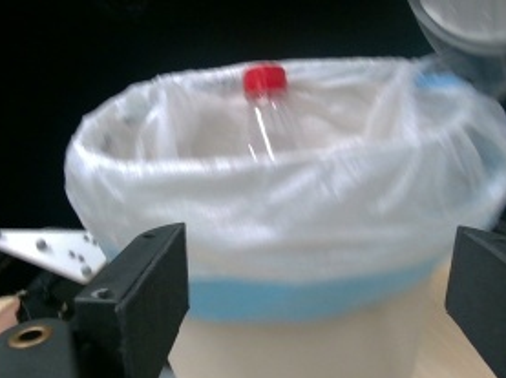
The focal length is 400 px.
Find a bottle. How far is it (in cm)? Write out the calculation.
Location: (273, 123)
Edge pixels: (249, 113), (289, 110)
Size in the image = √((289 − 249)² + (113 − 110)²) = 40 px
Real size ≈ 2.9 cm
Depth = focal length × real size / size in the image = 400 × 2.9 / 40 = 29.0 cm
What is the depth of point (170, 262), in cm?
8.7
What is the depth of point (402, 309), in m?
0.221
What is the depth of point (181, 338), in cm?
22.5
